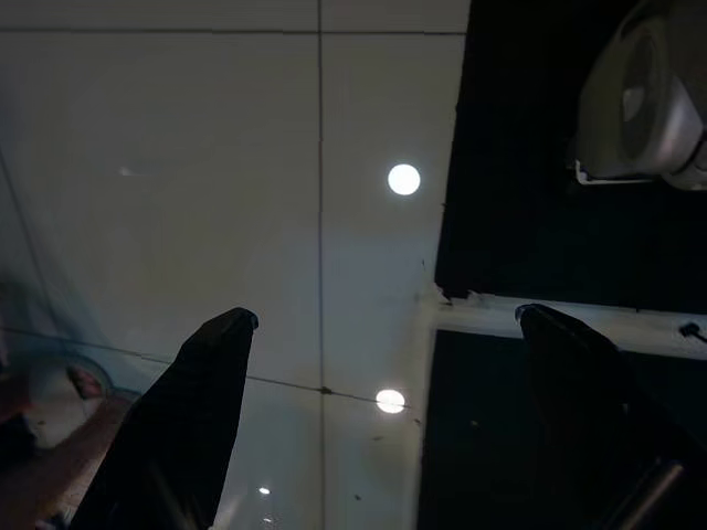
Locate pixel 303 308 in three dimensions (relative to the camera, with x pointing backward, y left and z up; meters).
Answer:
(-0.763, 0.091, -0.076)

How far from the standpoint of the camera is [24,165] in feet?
2.71

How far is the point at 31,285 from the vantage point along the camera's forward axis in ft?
2.94

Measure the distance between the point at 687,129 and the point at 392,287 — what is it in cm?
48.0

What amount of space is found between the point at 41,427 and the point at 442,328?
100.1 cm

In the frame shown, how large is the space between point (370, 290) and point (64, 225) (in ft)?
1.94

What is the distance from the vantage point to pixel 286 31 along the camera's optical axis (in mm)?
592

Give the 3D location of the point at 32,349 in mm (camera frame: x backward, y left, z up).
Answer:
(-969, 703, -186)

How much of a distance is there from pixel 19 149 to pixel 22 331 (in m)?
0.39

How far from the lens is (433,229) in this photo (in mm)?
641

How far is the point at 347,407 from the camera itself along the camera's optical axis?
2.712ft

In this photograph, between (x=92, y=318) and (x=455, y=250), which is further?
(x=92, y=318)

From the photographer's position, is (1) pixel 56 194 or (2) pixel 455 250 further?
(1) pixel 56 194

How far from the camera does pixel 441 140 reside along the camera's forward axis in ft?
1.94

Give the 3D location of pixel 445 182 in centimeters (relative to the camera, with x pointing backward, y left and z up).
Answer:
(-61.2, -12.0, 11.0)

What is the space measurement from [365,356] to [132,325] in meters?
0.47

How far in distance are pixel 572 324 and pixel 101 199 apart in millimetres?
890

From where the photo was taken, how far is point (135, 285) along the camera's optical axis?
2.752 ft

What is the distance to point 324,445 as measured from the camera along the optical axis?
2.883 feet

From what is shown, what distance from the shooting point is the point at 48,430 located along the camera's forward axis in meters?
1.06

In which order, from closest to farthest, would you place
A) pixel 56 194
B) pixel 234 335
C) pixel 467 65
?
pixel 234 335 → pixel 467 65 → pixel 56 194

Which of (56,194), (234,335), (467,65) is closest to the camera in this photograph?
(234,335)

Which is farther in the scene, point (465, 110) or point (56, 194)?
point (56, 194)
